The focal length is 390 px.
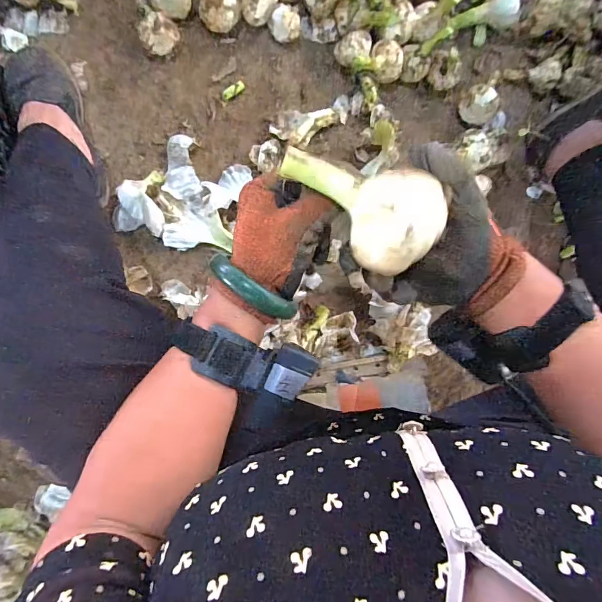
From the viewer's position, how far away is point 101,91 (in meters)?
0.563

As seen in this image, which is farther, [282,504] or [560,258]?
[560,258]

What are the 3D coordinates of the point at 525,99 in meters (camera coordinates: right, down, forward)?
(0.351, -0.317, 0.643)

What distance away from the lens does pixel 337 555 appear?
166 millimetres

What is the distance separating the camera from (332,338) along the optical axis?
619 millimetres

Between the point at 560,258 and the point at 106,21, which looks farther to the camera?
the point at 560,258

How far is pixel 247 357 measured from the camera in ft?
0.915

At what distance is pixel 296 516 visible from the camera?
0.179 meters

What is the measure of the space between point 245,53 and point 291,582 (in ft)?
2.100

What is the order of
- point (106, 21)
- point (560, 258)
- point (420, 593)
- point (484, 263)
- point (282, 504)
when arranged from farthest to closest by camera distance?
point (560, 258) > point (106, 21) > point (484, 263) > point (282, 504) > point (420, 593)

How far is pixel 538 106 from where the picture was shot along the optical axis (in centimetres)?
65.2

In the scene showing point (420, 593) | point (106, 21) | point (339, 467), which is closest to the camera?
point (420, 593)

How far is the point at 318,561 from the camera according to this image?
0.163m

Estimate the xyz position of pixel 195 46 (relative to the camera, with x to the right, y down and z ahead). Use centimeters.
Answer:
(-15.4, -36.7, 57.0)

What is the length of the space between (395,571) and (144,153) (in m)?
0.595

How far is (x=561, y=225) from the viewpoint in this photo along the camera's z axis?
24.71 inches

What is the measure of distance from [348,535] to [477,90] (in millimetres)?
624

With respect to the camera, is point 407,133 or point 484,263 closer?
point 484,263

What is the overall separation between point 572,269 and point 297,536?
25.29 inches

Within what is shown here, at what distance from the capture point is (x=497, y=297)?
0.950 feet

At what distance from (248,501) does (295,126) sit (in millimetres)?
524

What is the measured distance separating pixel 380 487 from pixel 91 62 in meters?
0.659

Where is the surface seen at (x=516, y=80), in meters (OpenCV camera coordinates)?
(0.332, -0.341, 0.634)
